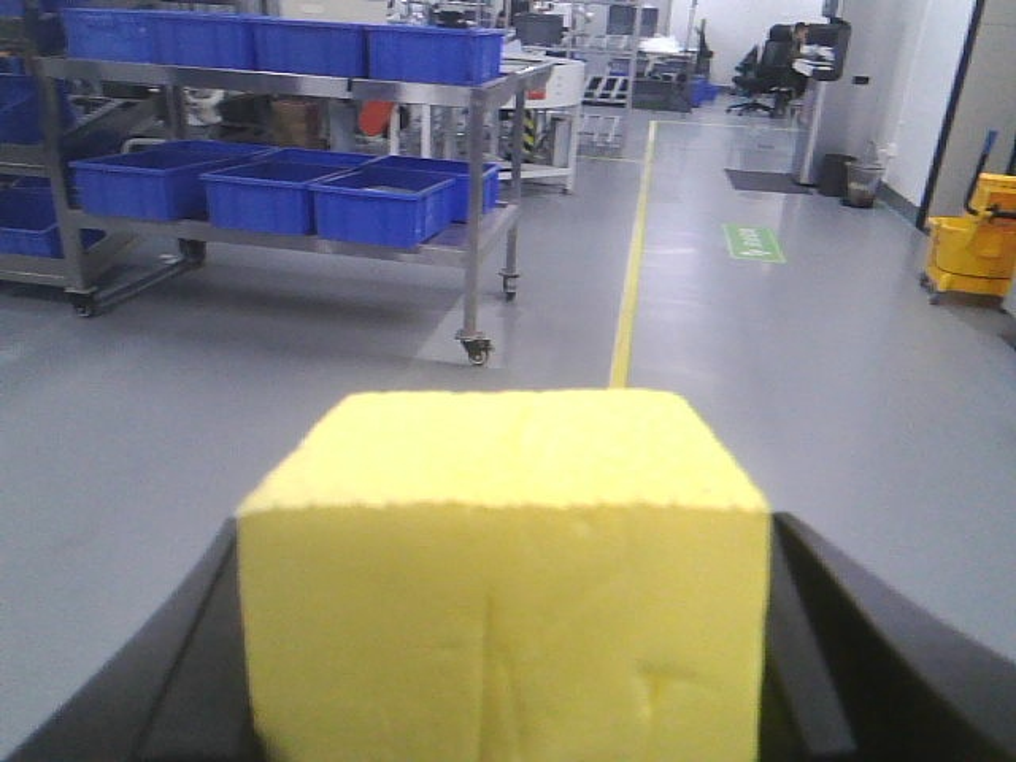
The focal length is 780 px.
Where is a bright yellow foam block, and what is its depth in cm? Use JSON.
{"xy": [510, 575], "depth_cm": 7.2}
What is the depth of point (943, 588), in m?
1.596
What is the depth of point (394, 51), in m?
2.294
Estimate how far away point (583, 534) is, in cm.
7.2
